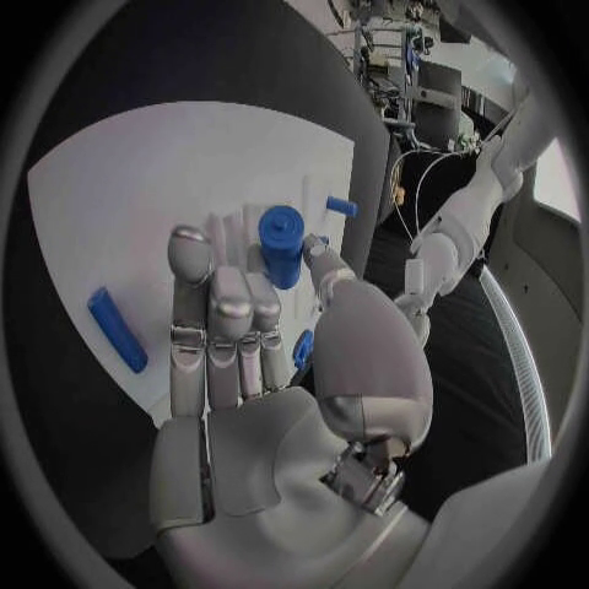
(1) What depth does the camera see point (329, 227) at?
1) 6.5 cm 2) 3.2 cm 3) 13.0 cm 4) 26.2 cm
Solution: 4
(2) What depth does the camera see point (157, 301) at?
1) 1.2 cm 2) 4.7 cm 3) 2.4 cm 4) 9.4 cm
Solution: 4
(3) What depth does the camera see point (241, 124) at?
1) 14.9 cm 2) 9.8 cm
Solution: 2
(4) What depth does the camera see point (215, 216) at?
1) 17.6 cm 2) 11.1 cm 3) 7.0 cm
Solution: 2
(5) What depth does the camera see point (285, 149) at?
1) 13.8 cm 2) 7.0 cm
Solution: 1
(6) What depth does the camera see point (277, 147) at?
1) 3.0 cm 2) 13.1 cm 3) 6.3 cm 4) 1.5 cm
Solution: 2
(7) Is the camera more than 6 cm away from point (206, 189)?
1) No 2) Yes
Solution: 2
